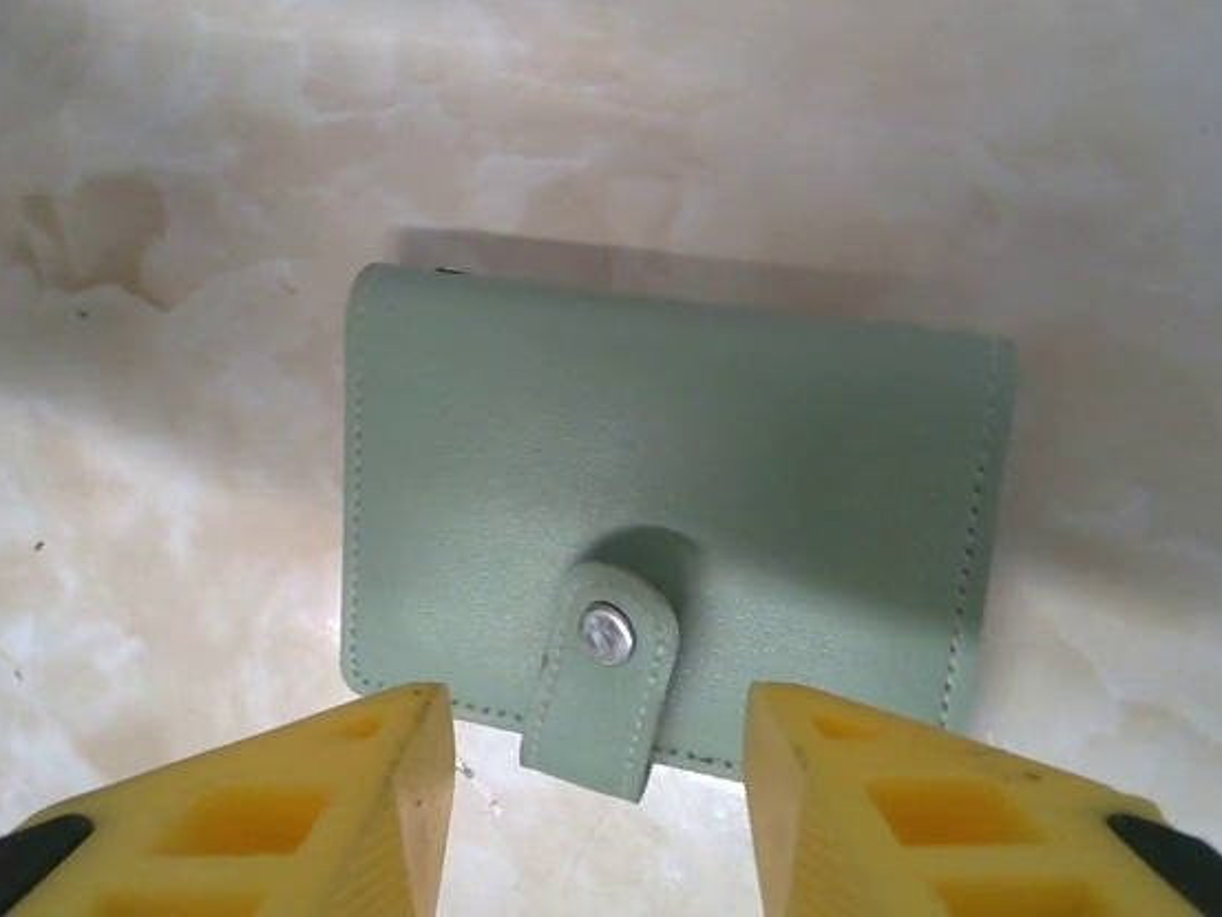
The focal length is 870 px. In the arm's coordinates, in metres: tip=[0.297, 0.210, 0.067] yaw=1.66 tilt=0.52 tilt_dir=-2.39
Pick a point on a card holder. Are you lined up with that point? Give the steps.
Card holder: at (661, 473)
Spot straight below the gripper: (686, 619)
Gap right in the picture ≈ -0.005 m
Gap up in the picture ≈ 0.022 m
Picture right, in the arm's axes = (cos(yaw), sin(yaw)) = (cos(1.66), sin(1.66)) = (-0.089, 0.996)
Picture up, in the arm's axes = (-sin(yaw), cos(yaw)) = (-0.996, -0.089)
Move = gap right × picture right + gap up × picture up = -0.005 × (-0.089, 0.996) + 0.022 × (-0.996, -0.089) = (-0.021, -0.007) m
New position = tip + move = (0.297, 0.210) + (-0.021, -0.007) = (0.276, 0.203) m
Length of the move = √((-0.021)² + (-0.007)²) = 0.022 m
Lined up (within 0.02 m)? 0.022 ≥ 0.02, so no
